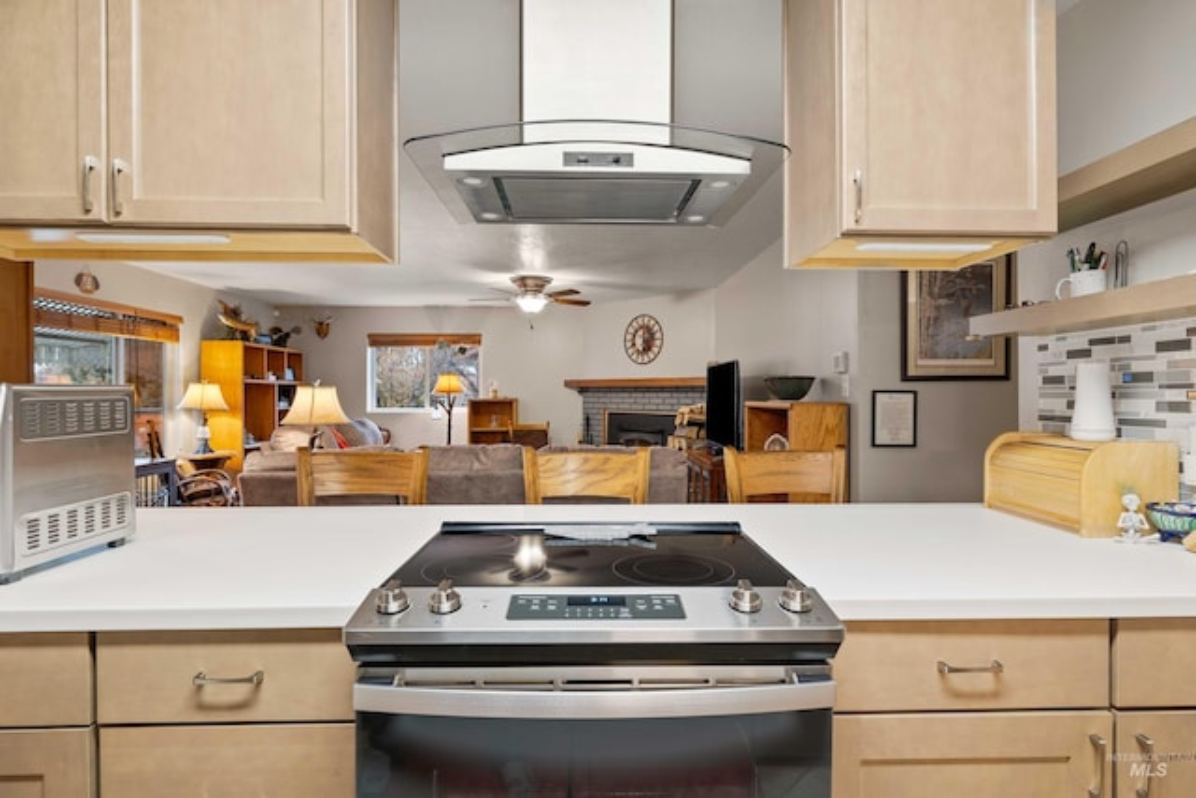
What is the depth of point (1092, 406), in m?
1.472
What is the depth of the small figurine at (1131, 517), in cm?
129.3
